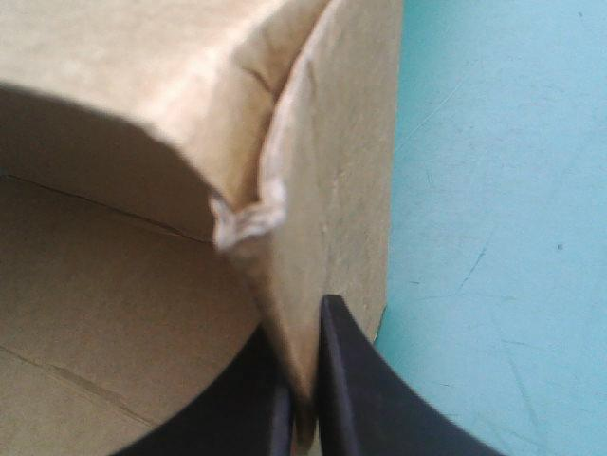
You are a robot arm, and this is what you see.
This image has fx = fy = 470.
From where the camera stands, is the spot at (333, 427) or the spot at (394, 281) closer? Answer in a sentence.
The spot at (333, 427) is in front.
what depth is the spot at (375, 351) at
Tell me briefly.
Estimated at 9.0 cm.
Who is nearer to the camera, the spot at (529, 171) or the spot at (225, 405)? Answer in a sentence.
I'd say the spot at (225, 405).
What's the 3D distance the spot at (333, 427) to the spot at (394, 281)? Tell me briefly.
Looks like 17.6 cm.
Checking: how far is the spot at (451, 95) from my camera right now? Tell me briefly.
29.7 cm from the camera.
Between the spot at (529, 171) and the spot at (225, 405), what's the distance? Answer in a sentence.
The distance is about 23.7 cm.
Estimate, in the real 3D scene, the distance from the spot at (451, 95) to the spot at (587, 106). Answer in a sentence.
I get 7.5 cm.
